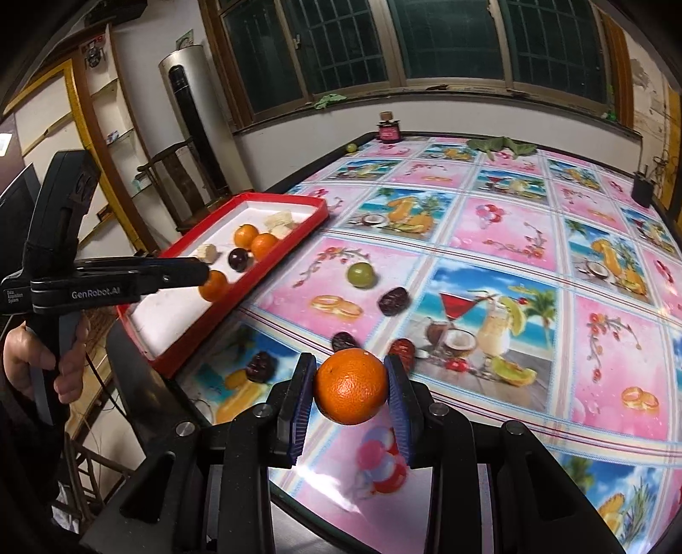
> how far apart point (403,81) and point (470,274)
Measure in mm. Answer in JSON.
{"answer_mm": 1503}
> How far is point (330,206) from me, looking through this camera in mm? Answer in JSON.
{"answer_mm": 393}
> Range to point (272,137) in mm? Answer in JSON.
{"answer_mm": 1657}
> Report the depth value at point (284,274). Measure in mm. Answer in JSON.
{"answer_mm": 292}
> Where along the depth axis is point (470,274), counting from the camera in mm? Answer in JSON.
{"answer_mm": 230}
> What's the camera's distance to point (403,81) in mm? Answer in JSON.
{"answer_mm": 1115}
